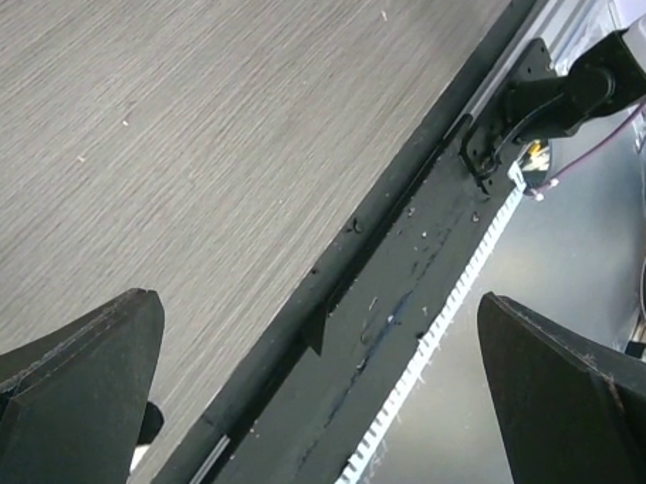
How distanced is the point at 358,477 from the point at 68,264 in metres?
0.304

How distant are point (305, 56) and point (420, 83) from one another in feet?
0.442

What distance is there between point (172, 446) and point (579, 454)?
1.076ft

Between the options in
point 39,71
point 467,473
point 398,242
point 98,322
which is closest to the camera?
point 98,322

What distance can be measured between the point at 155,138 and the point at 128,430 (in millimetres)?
257

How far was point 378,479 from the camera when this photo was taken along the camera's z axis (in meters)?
0.499

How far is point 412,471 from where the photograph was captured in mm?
527

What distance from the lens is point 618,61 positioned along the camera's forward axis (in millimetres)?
475

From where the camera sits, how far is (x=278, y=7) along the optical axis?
1.326 ft

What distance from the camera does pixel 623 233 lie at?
81.8 centimetres

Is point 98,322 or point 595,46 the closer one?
point 98,322

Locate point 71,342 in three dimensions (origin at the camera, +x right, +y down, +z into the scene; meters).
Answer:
(-0.046, 0.018, 0.102)

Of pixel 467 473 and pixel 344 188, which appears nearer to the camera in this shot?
pixel 344 188

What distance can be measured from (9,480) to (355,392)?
411mm

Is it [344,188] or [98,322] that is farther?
[344,188]

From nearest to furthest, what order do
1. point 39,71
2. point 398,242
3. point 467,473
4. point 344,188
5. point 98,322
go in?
point 98,322 → point 39,71 → point 344,188 → point 398,242 → point 467,473

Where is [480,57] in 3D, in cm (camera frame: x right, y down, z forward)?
(16.6, -19.4, 57.9)

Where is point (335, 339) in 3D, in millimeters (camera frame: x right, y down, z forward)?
(11, 80, 456)

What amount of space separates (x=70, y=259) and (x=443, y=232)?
0.341 m

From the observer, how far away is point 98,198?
33.0 centimetres

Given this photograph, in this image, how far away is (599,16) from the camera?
73.4cm

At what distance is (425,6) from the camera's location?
0.507m

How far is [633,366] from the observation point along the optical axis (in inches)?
3.58
